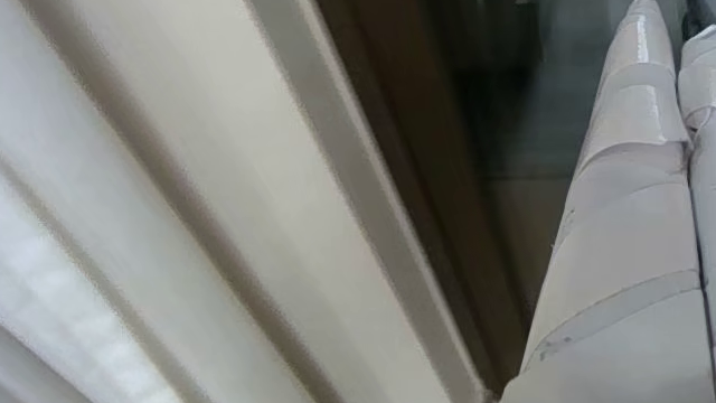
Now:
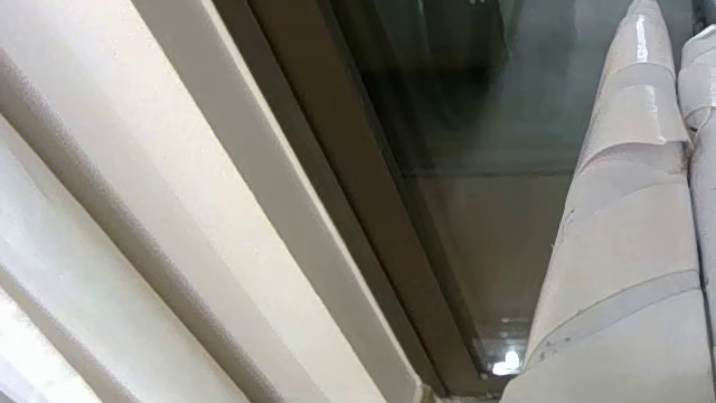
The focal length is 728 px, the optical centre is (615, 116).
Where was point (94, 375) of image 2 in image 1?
[183, 384]
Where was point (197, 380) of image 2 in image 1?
[275, 388]
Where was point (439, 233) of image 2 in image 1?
[509, 236]
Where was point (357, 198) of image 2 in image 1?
[434, 202]
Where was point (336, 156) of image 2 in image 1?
[418, 159]
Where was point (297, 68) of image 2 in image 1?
[388, 70]
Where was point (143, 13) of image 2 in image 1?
[259, 15]
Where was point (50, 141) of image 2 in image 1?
[147, 147]
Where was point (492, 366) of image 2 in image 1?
hidden
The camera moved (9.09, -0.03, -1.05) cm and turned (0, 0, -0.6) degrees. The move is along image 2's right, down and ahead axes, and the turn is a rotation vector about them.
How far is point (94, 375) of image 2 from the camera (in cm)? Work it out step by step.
Same point in image 1: (183, 384)
Lens distortion: too large to triangulate
Depth by eye ≈ 69.0 cm
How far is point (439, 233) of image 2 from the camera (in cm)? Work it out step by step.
Same point in image 1: (509, 236)
Lens distortion: small
With the camera's turn undone = (509, 236) rotated by (0, 0, 0.6) degrees = (508, 235)
Parallax in x = 508 - 439 = 69 px
Pixels from centre = 508 - 615 = -107 px
Depth = (focal length × move right - pixels from centre × move ahead) / parallax = (728 × 9.09 - (-107) × (-1.05)) / 69 = (6617.52 - 112.35) / 69 = 6505.17 / 69 = 94.3 cm
